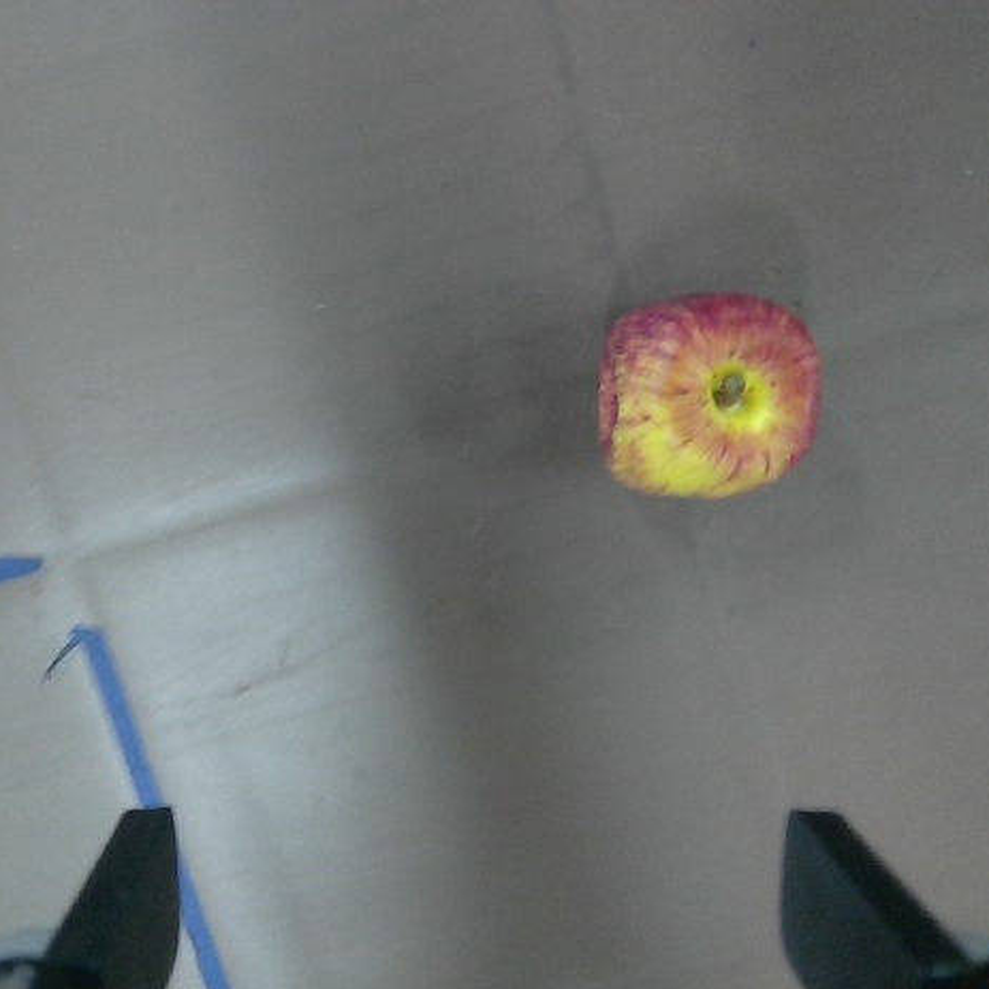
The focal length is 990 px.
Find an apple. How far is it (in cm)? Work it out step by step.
Location: (710, 389)
Endpoints: (599, 395), (819, 395)
Size in the image = 819 − 599 = 220 px
Physical size ≈ 6.9 cm
Depth = focal length × physical size / size in the image = 990 × 6.9 / 220 = 31.1 cm
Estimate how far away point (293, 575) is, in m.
0.388
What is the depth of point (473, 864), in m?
0.403
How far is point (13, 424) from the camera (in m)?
0.384
